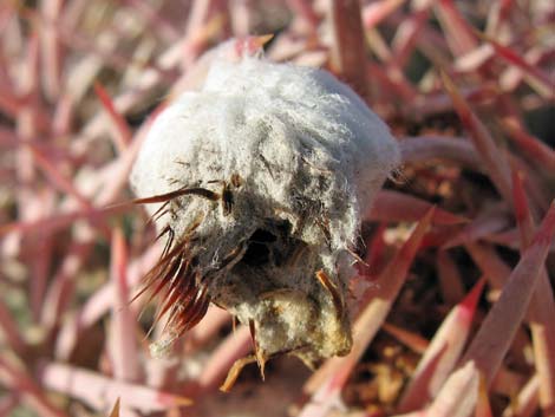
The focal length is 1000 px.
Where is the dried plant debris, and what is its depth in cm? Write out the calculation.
Position in the image: (263, 202)
Edges: (259, 363), (268, 63)
Size in the image = √((268 − 259)² + (363 − 63)²) = 300 px
Real size ≈ 3.1 cm
Distance from the camera = focal length × real size / size in the image = 1000 × 3.1 / 300 = 10.3 cm
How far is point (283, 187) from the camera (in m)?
0.100
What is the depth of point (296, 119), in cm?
10.2
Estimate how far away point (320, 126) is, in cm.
10.1
